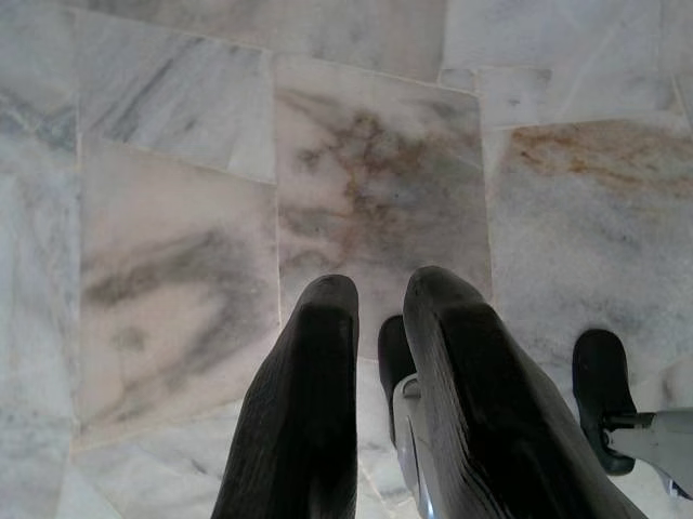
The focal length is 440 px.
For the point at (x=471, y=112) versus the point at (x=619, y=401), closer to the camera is the point at (x=619, y=401).
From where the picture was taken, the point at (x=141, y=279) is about 69 cm away.
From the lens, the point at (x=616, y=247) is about 66 cm away.
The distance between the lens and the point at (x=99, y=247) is 70 cm.
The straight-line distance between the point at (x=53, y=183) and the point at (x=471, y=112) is 69 cm.
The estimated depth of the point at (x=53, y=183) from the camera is 72 cm.
